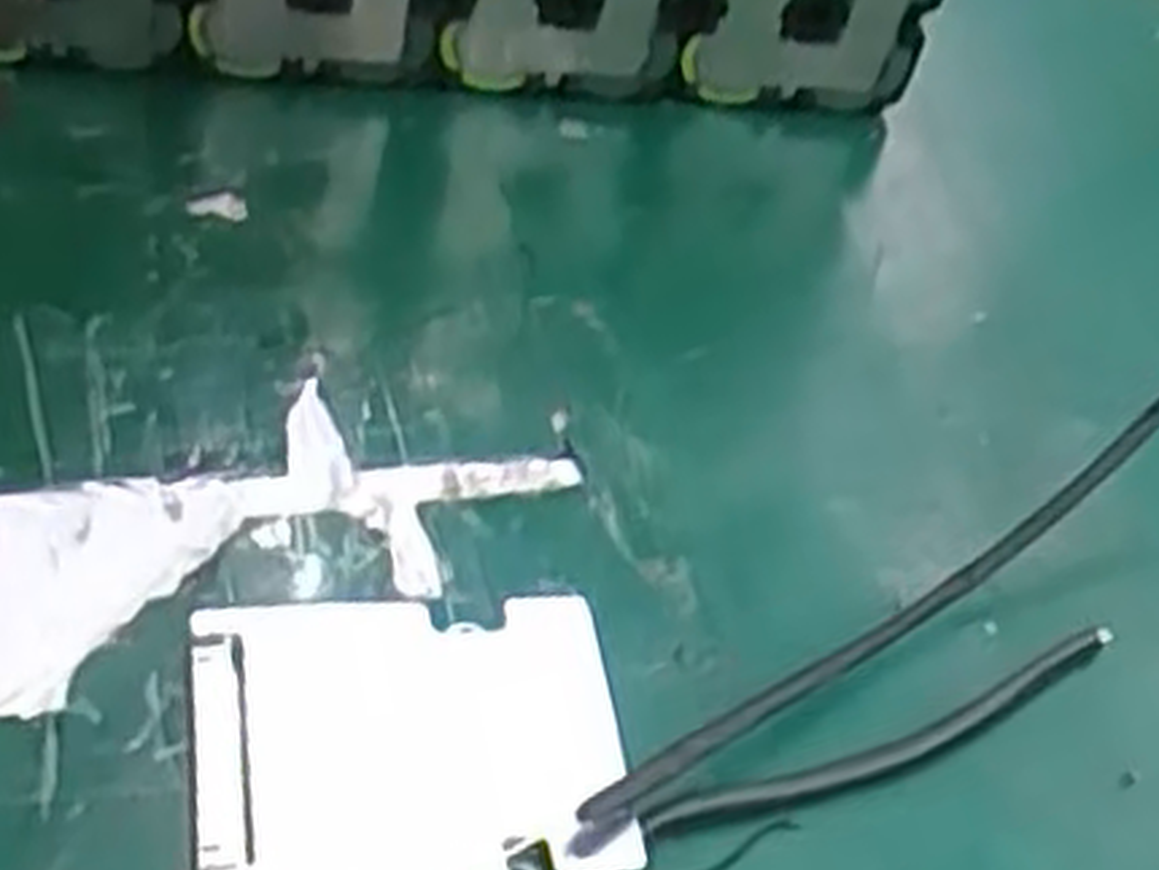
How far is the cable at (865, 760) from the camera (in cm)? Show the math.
Edge pixels: (647, 830), (1112, 640)
Actual size ~ 10.1 cm
Size in the image = sqrt((1112 - 647)**2 + (830 - 640)**2) = 502 px
Focal length ~ 1670 px
Depth = focal length * actual size / size in the image = 1670 * 10.1 / 502 = 33.6 cm
